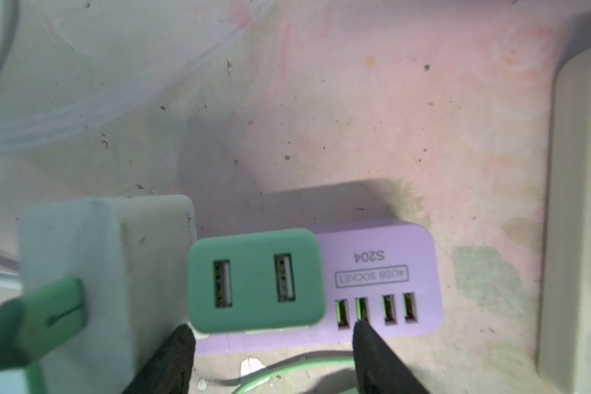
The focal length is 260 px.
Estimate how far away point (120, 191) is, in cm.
15.7
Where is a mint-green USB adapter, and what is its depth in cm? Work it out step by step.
Pixel: (256, 282)
Endpoints: (188, 289), (322, 274)
Size in the image = √((322 − 188)² + (289 − 274)²) = 135 px
Real size ≈ 4.1 cm
Depth = focal length × real size ÷ size in the image = 260 × 4.1 ÷ 135 = 7.9 cm
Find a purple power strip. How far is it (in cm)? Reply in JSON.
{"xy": [378, 256], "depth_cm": 12.0}
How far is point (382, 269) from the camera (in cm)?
11.9
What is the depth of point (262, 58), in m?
0.154
